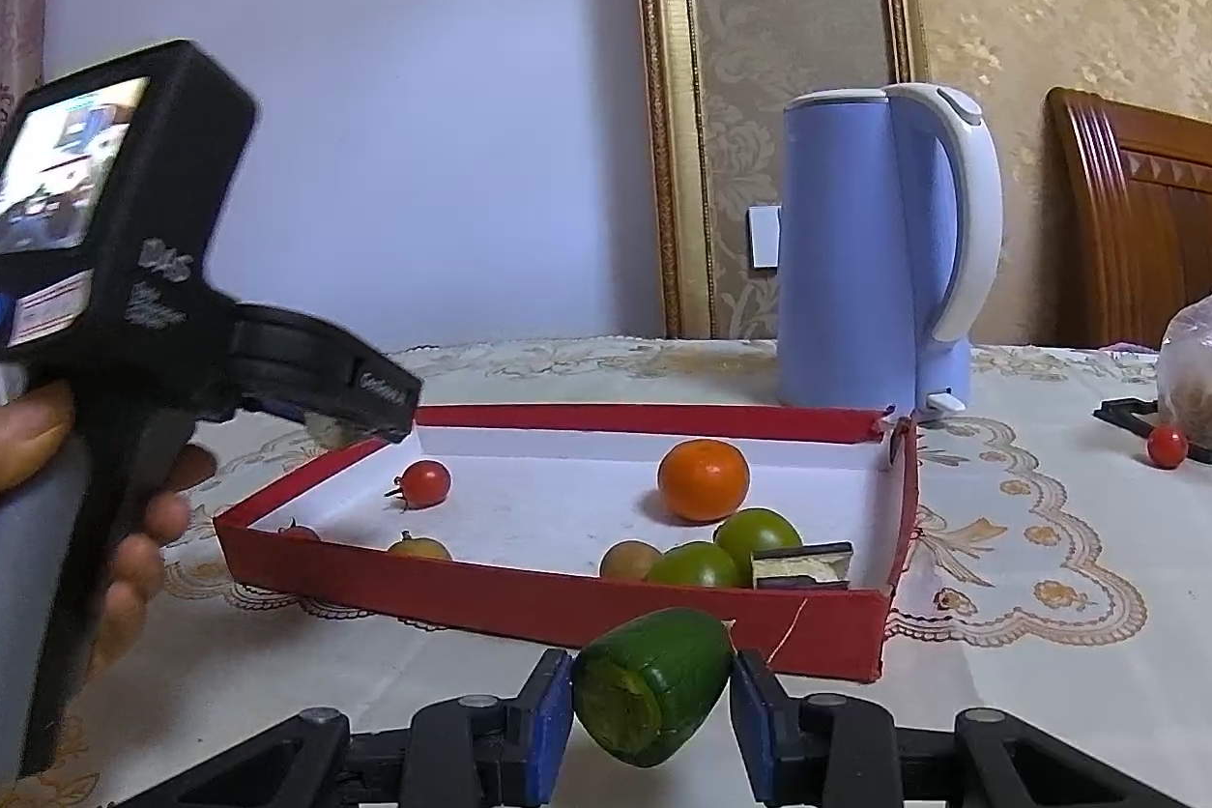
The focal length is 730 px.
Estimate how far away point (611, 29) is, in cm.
93.2
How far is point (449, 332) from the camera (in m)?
1.113
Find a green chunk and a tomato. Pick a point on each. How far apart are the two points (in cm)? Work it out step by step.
Green chunk: at (646, 685), depth: about 12.4 cm
Tomato: at (705, 476), depth: about 33.4 cm
Difference across the image: about 5.0 cm
Depth difference = 33.4 - 12.4 = 21.0 cm
Straight-line distance = sqrt(difference across the image^2 + depth difference^2) = sqrt(5.0^2 + 21.0^2) = 21.6 cm
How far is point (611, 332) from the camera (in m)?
1.107
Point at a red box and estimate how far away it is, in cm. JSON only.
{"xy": [554, 484], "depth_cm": 40.2}
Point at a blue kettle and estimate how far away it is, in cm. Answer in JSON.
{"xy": [892, 184], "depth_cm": 41.7}
